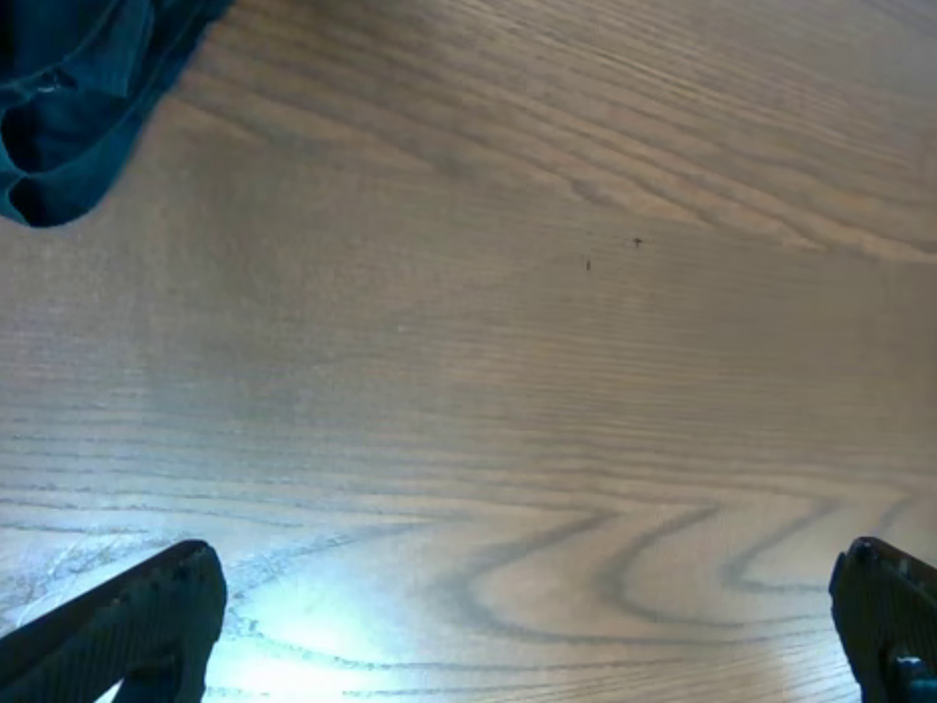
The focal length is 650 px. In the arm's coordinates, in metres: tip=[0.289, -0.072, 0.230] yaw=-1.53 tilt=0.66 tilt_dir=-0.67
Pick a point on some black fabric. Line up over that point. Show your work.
Black fabric: at (35, 65)
Going straight down, the gripper lands at: (300, 426)
Gap right in the image ~ -0.095 m
Gap up in the image ~ 0.129 m
Image right, in the arm's axes = (cos(yaw), sin(yaw)) = (cos(-1.53), sin(-1.53)) = (0.041, -0.999)
Image up, in the arm's axes = (-sin(yaw), cos(yaw)) = (0.999, 0.041)
Move = gap right * image right + gap up * image up = -0.095 * (0.041, -0.999) + 0.129 * (0.999, 0.041) = (0.125, 0.100) m
New position = tip + move = (0.289, -0.072) + (0.125, 0.100) = (0.414, 0.028) m
Distance to move = sqrt(0.125**2 + 0.100**2) = 0.160 m
Already lined up (within 0.02 m)? 0.160 >= 0.02, so no
